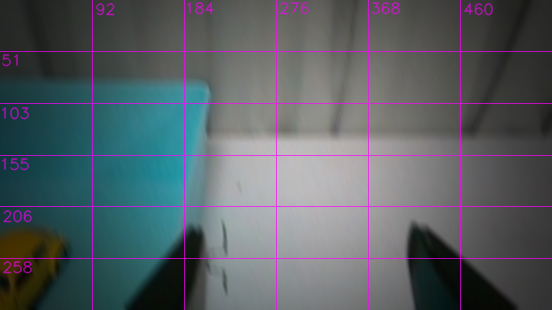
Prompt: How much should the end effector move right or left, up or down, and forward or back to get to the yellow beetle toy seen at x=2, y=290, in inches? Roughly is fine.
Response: Left: 7 inches, down: 9 inches, forward: 7 inches

